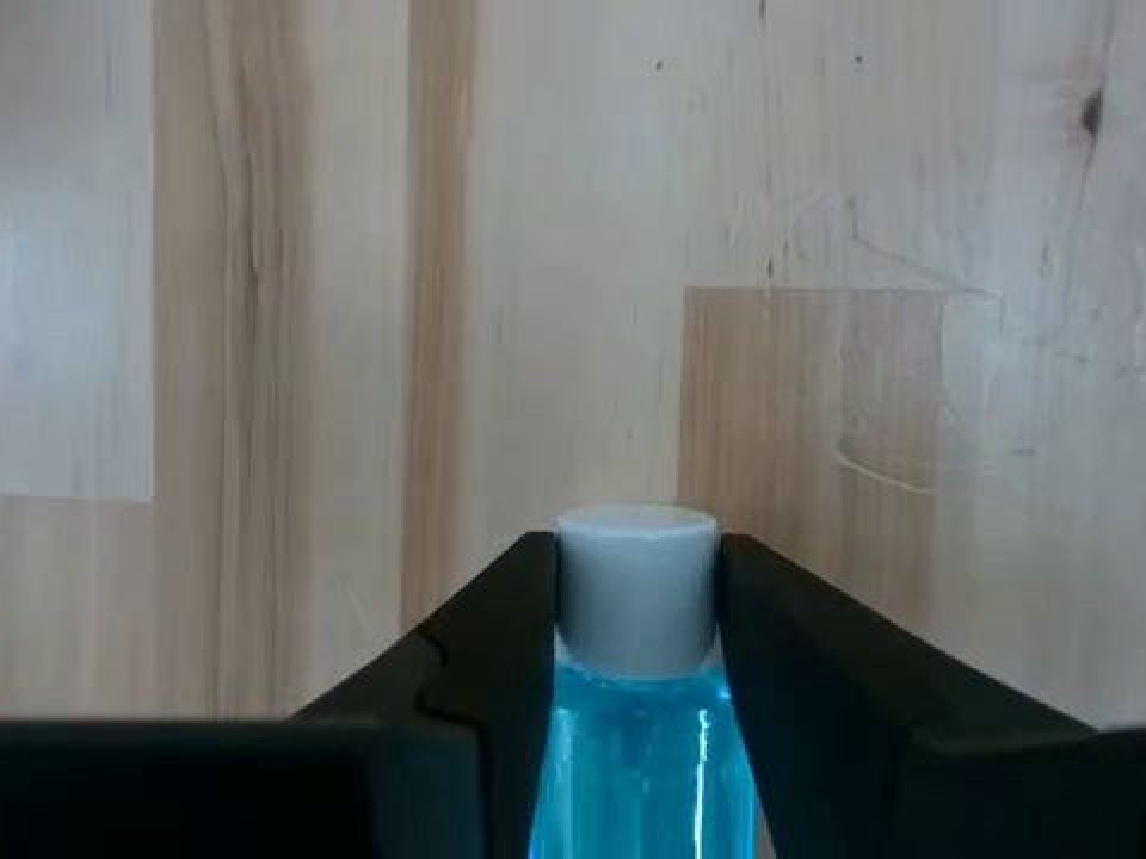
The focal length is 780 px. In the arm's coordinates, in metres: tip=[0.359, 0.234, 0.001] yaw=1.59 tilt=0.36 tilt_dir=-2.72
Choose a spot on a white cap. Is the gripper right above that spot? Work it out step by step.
White cap: at (633, 588)
Where the gripper would land: (639, 563)
Gap right in the image ≈ 0.001 m
Gap up in the image ≈ 0.000 m
Image right, in the arm's axes = (cos(yaw), sin(yaw)) = (cos(1.59), sin(1.59)) = (-0.019, 1.000)
Image up, in the arm's axes = (-sin(yaw), cos(yaw)) = (-1.000, -0.019)
Move = gap right × image right + gap up × image up = 0.001 × (-0.019, 1.000) + 0.000 × (-1.000, -0.019) = (0.000, 0.001) m
New position = tip + move = (0.359, 0.234) + (0.000, 0.001) = (0.359, 0.235) m
Distance to move = √(0.000² + 0.001²) = 0.001 m
Lined up (within 0.02 m)? 0.001 < 0.02, so yes
